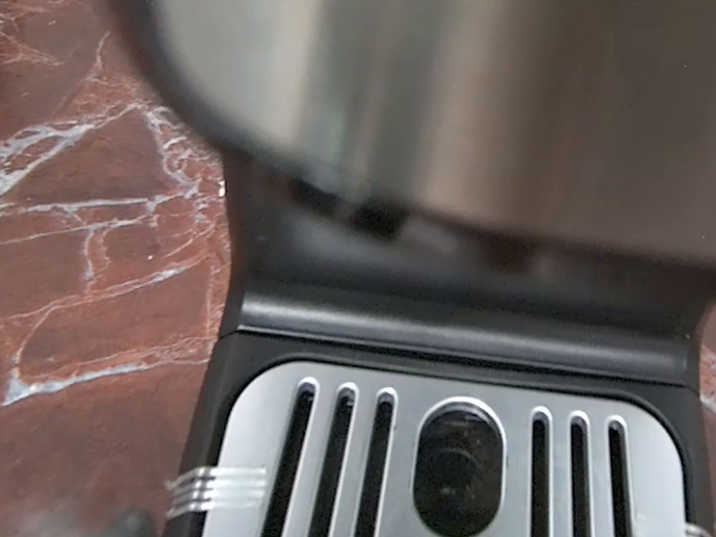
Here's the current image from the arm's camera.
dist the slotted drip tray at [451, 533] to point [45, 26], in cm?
About 23 cm.

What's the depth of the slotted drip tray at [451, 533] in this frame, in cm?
About 16 cm.

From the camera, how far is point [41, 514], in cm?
About 19 cm.

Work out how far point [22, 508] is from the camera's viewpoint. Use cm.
About 19 cm.

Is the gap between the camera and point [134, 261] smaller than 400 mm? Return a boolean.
True

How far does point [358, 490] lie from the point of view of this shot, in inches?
About 6 in.

